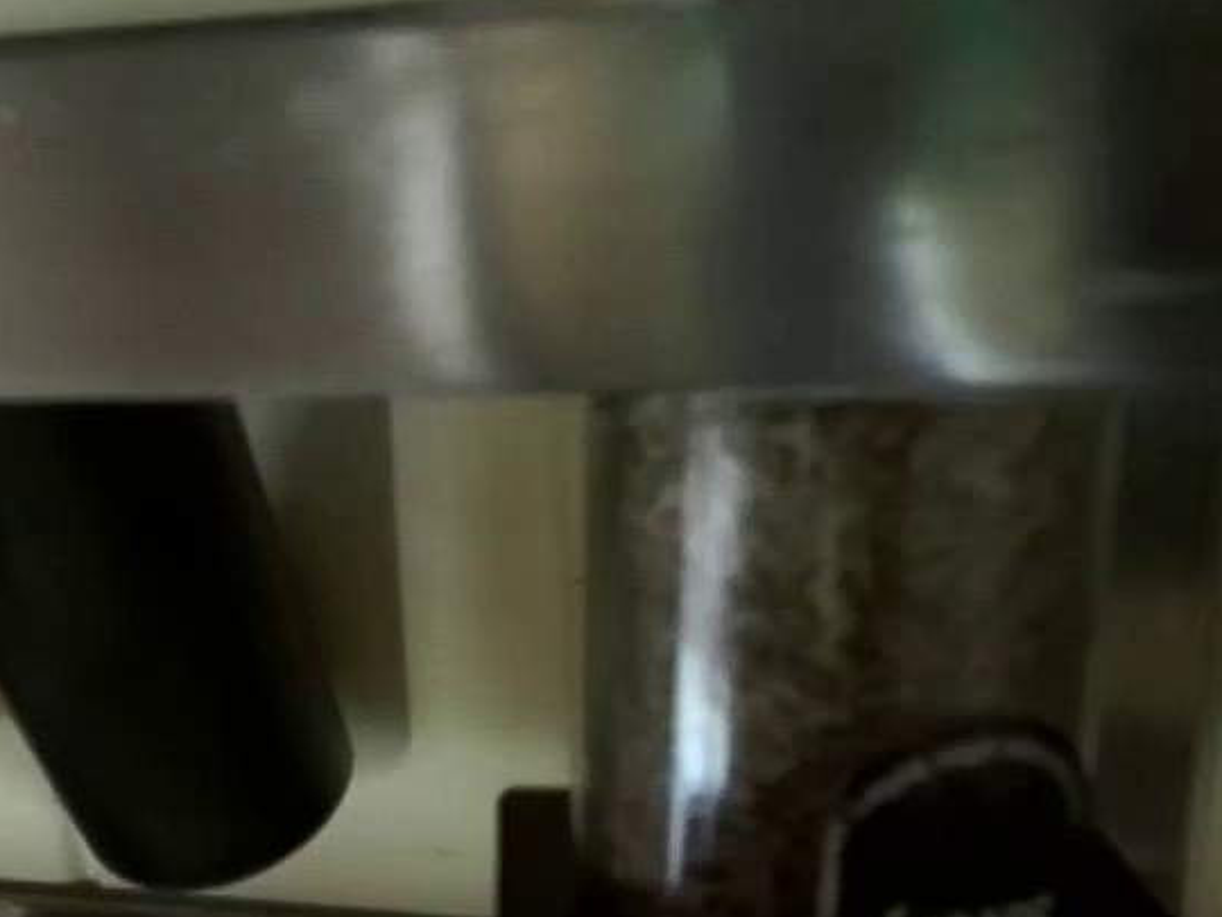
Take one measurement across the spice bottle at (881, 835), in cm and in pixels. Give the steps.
Real size: about 4.0 cm
Edge pixels: (581, 826), (1065, 841)
Size in pixels = sqrt((1065 - 581)^2 + (841 - 826)^2) = 484 px
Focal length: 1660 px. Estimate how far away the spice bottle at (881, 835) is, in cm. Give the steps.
Depth = focal length * real size / size in pixels = 1660 * 4.0 / 484 = 13.7 cm
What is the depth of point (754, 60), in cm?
10.1
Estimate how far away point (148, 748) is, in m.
0.196
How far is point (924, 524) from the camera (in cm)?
12.6
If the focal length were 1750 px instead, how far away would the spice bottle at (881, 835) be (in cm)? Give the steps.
Depth = focal length * real size / size in pixels = 1750 * 4.0 / 484 = 14.5 cm
